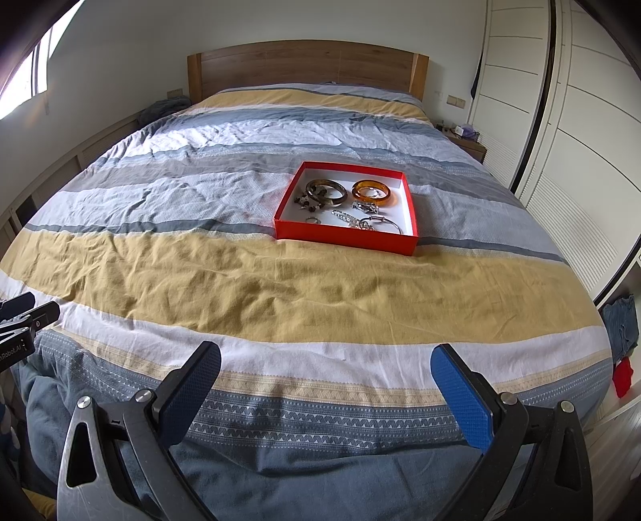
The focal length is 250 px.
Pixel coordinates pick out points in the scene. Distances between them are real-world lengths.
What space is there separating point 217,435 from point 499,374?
0.988 feet

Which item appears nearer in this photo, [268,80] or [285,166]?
[285,166]

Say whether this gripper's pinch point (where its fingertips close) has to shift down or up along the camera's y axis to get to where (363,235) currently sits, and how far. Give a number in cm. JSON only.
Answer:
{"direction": "up", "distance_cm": 8.8}

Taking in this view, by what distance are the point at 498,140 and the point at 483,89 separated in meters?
0.528

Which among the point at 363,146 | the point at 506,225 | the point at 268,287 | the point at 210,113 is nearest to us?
the point at 268,287

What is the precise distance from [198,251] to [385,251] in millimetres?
270

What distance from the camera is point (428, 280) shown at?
1.018 feet

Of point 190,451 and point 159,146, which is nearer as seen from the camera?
point 190,451

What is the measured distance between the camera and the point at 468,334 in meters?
0.255

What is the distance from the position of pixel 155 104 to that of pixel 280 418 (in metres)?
2.370

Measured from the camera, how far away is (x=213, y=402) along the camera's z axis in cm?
18.5

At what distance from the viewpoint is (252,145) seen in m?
0.648

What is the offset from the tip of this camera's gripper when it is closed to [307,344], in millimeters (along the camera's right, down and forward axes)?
(-21, 36, 115)

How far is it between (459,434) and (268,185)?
49.7 cm

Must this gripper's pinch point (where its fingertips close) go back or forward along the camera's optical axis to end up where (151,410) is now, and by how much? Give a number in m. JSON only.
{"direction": "back", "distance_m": 0.078}

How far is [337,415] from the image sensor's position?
18.9cm

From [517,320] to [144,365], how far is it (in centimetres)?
46.9

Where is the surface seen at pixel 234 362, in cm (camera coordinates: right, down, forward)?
(-8.7, 8.5, 21.1)

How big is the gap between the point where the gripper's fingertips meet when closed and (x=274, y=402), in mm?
112

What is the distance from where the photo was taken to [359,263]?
0.320 meters

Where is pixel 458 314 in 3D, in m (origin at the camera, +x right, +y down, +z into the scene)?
(0.165, 0.052, 0.275)

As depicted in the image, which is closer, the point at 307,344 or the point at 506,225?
the point at 307,344

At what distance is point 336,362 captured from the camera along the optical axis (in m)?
0.224

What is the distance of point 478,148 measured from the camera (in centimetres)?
142.4

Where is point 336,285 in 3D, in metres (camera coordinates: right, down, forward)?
(0.013, 0.015, 0.299)

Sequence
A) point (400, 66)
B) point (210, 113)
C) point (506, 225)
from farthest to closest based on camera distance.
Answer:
point (400, 66) > point (210, 113) > point (506, 225)

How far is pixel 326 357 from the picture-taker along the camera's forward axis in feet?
0.750
